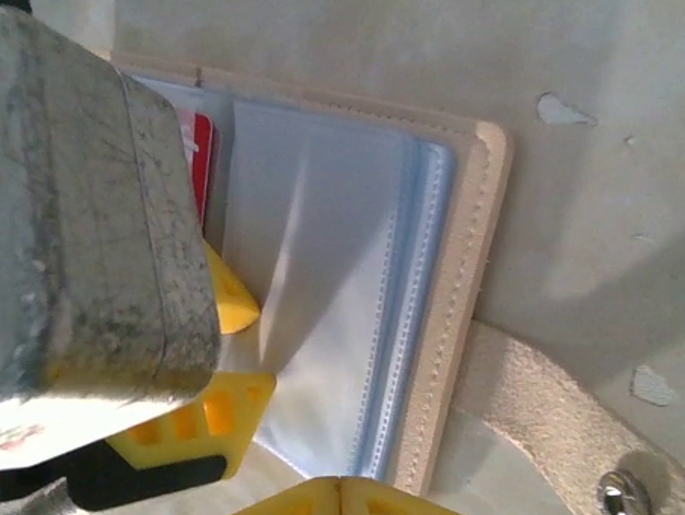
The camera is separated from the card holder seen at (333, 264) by 15.0 cm.
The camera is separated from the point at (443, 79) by 12.9 cm.
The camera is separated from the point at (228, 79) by 17.3 cm.
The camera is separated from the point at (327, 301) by 15.3 cm.
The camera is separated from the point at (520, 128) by 12.0 cm.
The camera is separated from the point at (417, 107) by 13.4 cm.
